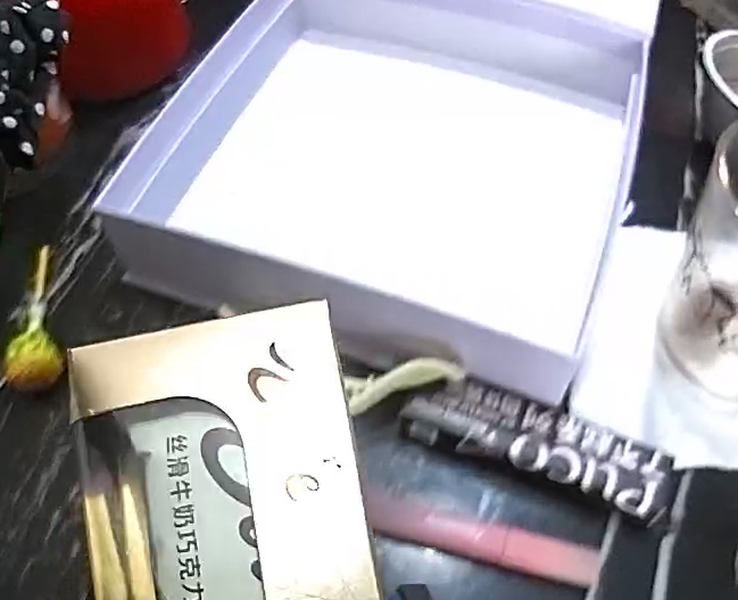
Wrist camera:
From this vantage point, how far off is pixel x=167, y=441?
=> I'd estimate 9.8 centimeters.
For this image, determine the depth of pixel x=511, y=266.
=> Depth: 33.8 centimeters.
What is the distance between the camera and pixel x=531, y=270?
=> The camera is 33.6 centimeters from pixel x=531, y=270.
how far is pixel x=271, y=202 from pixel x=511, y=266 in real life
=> About 12.7 centimeters, straight-line.
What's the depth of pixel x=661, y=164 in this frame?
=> Its depth is about 38.0 centimeters.
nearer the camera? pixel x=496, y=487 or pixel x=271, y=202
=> Closer: pixel x=496, y=487
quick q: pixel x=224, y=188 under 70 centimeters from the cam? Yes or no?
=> yes
